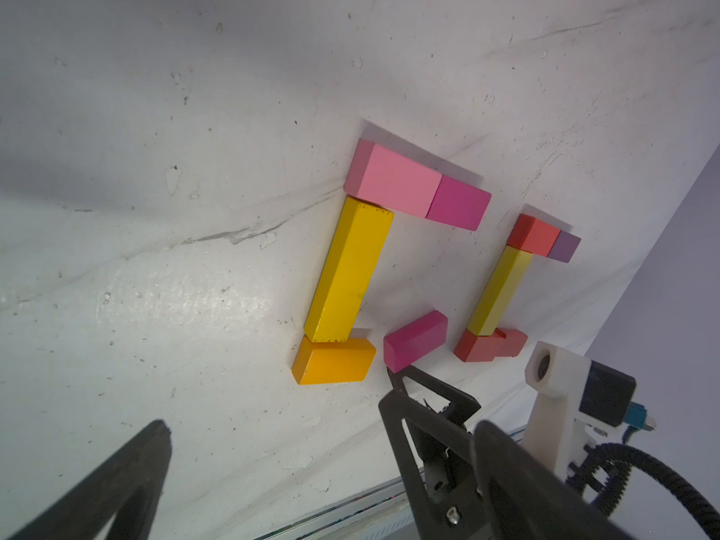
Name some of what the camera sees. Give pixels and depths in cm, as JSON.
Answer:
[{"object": "light pink block", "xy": [395, 182], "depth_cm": 18.2}, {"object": "loose magenta block", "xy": [413, 338], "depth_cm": 26.5}, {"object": "orange block", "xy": [334, 360], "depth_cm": 21.5}]

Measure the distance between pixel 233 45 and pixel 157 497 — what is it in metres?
0.156

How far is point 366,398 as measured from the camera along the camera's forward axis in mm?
287

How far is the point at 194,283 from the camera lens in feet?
0.496

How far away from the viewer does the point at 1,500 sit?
138 mm

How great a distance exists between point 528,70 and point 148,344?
298 millimetres

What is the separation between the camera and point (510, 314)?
387mm

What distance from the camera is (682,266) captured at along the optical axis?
0.605 metres

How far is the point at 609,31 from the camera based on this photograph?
266 millimetres

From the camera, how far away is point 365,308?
0.772 feet

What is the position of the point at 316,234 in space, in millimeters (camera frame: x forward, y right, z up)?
(183, -27, 20)

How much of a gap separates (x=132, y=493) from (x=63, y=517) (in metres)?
0.019

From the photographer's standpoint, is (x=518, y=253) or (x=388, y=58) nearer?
(x=388, y=58)

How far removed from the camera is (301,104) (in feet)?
0.483

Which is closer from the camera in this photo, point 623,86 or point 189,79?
point 189,79

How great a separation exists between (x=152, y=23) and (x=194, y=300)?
0.376 feet

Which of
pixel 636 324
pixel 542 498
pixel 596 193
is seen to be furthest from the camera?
pixel 636 324

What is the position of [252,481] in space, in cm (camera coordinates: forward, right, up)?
(24.4, -9.0, -16.4)
